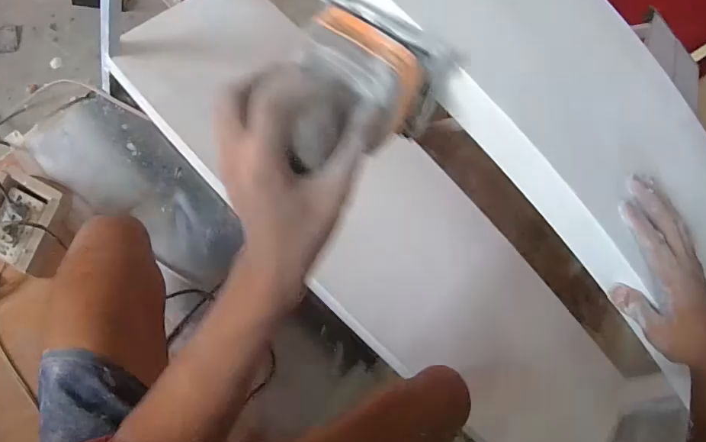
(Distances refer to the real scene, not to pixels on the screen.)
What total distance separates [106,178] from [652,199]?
2.734 feet

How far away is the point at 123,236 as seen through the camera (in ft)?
1.90

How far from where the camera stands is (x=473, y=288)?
36.82 inches

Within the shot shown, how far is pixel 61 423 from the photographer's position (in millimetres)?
417

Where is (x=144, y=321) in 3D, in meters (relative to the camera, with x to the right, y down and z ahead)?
(-0.257, 0.139, 0.550)

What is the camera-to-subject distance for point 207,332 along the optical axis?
1.127ft

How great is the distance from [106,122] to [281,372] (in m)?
0.58

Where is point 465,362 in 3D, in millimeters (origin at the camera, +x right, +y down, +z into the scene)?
(241, 302, 933)

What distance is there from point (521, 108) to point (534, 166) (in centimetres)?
4.6

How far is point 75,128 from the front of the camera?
0.77 meters

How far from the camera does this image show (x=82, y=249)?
0.54 meters

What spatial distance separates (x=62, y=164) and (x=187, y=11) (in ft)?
1.25

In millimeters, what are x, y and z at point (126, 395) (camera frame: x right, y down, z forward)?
(-246, 215, 471)

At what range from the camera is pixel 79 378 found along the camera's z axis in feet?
1.44

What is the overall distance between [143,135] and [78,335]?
45.4cm

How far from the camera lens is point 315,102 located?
0.884ft

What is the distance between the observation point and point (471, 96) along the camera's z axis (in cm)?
33.1
